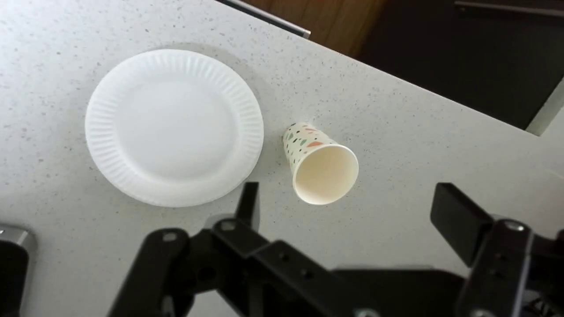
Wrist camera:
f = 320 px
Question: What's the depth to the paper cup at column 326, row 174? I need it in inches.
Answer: 16.8 in

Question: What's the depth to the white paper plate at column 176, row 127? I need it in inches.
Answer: 16.6 in

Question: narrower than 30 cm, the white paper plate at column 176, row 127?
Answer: yes

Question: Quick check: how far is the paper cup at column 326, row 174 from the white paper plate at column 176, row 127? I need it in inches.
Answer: 8.1 in

